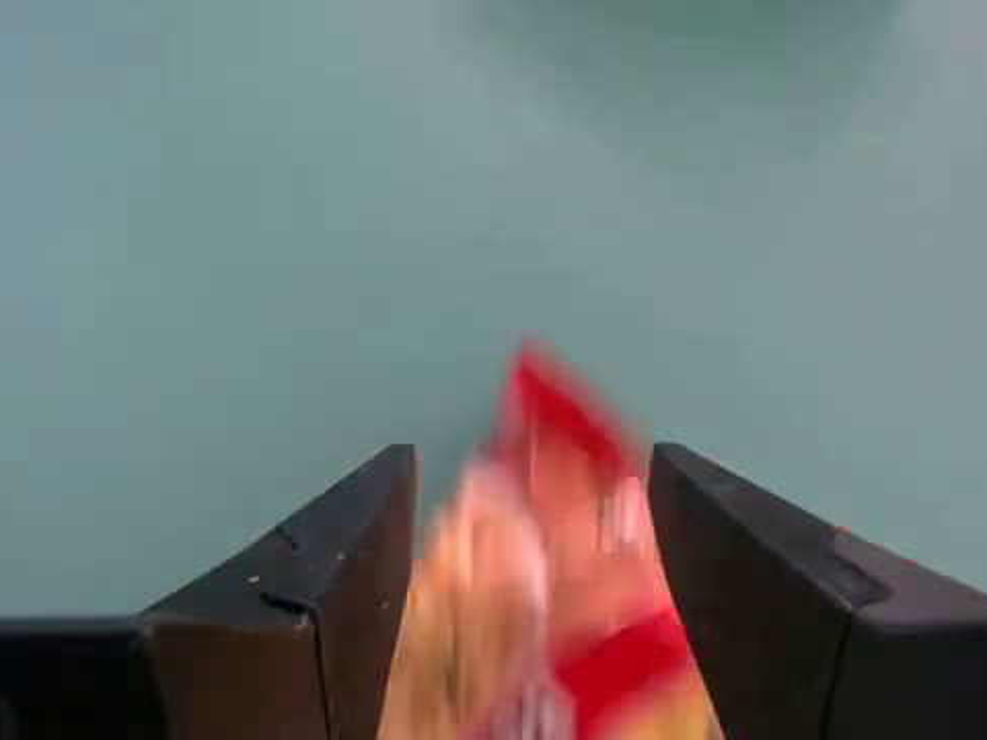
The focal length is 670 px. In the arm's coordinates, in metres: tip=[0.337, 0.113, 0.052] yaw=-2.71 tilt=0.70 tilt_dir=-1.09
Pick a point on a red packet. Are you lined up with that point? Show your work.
Red packet: at (560, 586)
Where the gripper would land if it went straight down: (539, 517)
Error right in the image: about 0.004 m
Error up in the image: about -0.015 m
Image right, in the arm's axes = (cos(yaw), sin(yaw)) = (cos(-2.71), sin(-2.71)) = (-0.908, -0.418)
Image up, in the arm's axes = (-sin(yaw), cos(yaw)) = (0.418, -0.908)
Move = error right * image right + error up * image up = 0.004 * (-0.908, -0.418) + (-0.015) * (0.418, -0.908) = (-0.010, 0.012) m
New position = tip + move = (0.337, 0.113) + (-0.010, 0.012) = (0.327, 0.125) m
Distance to move = sqrt((-0.010)^2 + 0.012^2) = 0.016 m
Lined up (within 0.02 m)? 0.016 < 0.02, so yes
